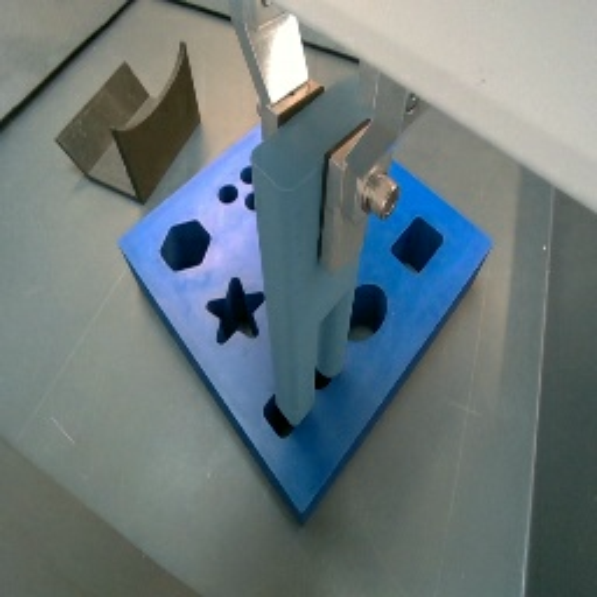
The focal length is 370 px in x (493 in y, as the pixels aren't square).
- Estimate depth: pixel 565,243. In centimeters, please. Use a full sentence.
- In this image, the depth of pixel 565,243 is roughly 34.4 cm.
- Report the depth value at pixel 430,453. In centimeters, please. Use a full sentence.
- From the viewpoint of this photo, pixel 430,453 is 28.5 cm away.
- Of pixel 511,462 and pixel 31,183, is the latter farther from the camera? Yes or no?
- Yes
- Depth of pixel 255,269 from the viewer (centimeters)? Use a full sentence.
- As far as I can tell, pixel 255,269 is 29.9 cm from the camera.
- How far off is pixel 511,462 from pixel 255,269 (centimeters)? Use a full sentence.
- The Euclidean distance from pixel 255,269 to pixel 511,462 measures 23.1 cm.
